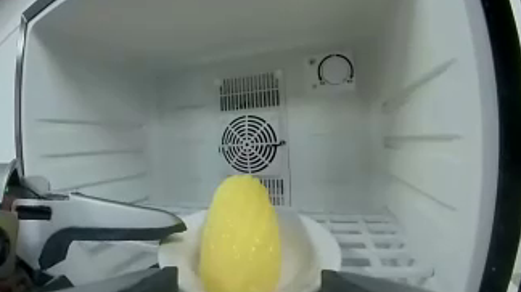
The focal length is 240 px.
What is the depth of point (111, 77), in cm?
30.3
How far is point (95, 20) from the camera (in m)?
0.22
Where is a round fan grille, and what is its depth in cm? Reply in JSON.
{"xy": [250, 141], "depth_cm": 35.1}
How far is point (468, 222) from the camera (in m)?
0.11
